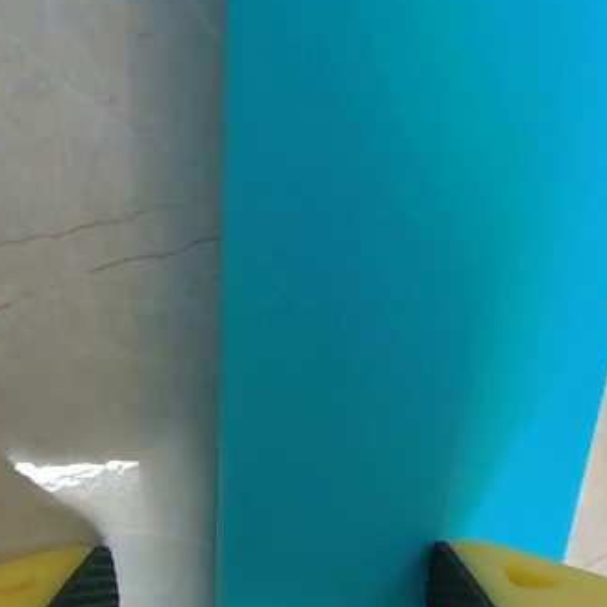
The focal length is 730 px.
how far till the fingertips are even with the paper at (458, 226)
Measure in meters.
About 0.024 m

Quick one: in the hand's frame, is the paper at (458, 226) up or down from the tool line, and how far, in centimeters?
Up 3.9 cm

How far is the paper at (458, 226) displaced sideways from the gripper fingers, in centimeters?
Right 2.5 cm

